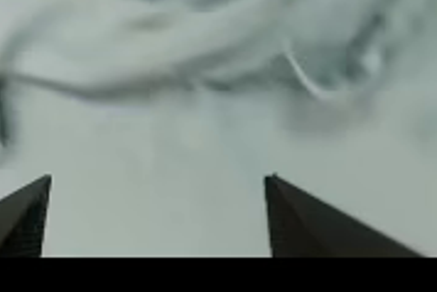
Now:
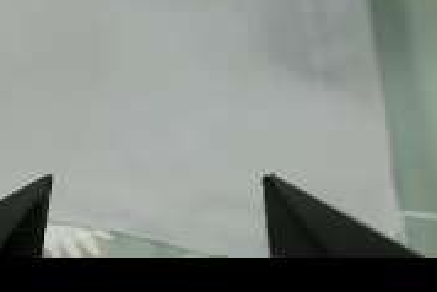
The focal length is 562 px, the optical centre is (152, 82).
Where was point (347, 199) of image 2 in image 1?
out of view
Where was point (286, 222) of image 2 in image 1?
on the gripper
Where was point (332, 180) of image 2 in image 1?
out of view
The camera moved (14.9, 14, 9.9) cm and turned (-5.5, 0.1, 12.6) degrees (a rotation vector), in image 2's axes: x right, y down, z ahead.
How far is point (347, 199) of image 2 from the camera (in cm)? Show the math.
In image 1: out of view, so can't triangulate
Depth by eye ≈ 21.3 cm
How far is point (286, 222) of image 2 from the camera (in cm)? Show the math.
In image 1: it moves with the camera, so can't triangulate
Depth by eye ≈ 17.2 cm
